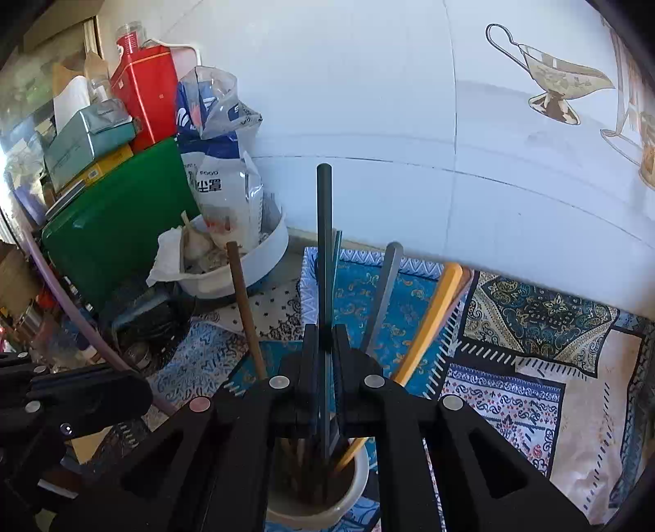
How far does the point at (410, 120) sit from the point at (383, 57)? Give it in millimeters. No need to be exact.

69 millimeters

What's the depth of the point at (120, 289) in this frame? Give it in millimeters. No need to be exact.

316 millimeters

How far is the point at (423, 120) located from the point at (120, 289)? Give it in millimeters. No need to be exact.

474 millimeters

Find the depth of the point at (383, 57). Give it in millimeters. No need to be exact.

166 millimeters

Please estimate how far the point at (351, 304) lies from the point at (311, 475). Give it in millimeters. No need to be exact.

221 millimeters

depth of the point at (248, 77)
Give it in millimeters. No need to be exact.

245 millimeters

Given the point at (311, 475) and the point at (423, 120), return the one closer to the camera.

The point at (311, 475)

